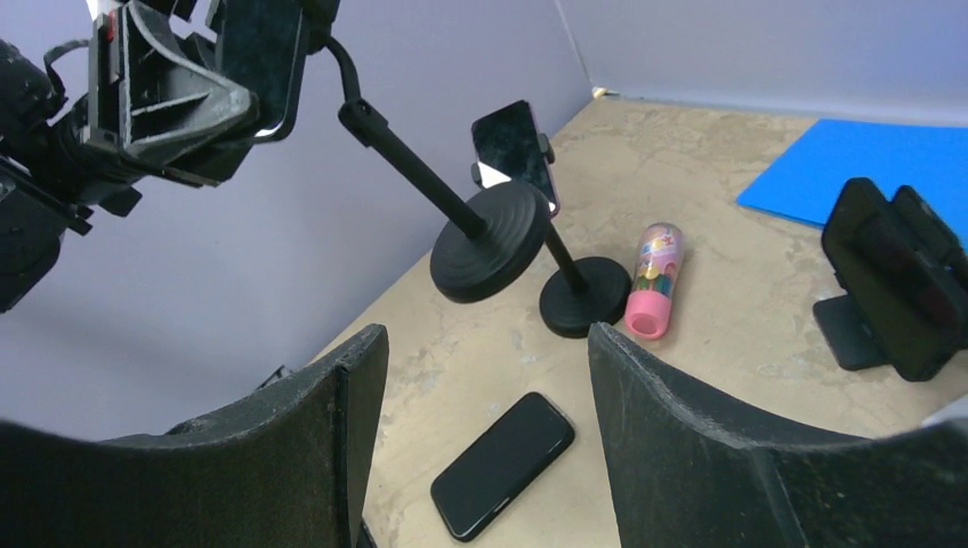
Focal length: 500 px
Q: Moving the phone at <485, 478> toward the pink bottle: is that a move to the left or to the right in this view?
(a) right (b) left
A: (a) right
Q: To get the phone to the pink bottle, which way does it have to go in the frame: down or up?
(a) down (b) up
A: (b) up
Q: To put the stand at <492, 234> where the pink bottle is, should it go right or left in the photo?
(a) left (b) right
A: (b) right
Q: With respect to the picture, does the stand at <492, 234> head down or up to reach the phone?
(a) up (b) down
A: (b) down
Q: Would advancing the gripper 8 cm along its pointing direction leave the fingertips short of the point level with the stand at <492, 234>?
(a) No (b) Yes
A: (b) Yes
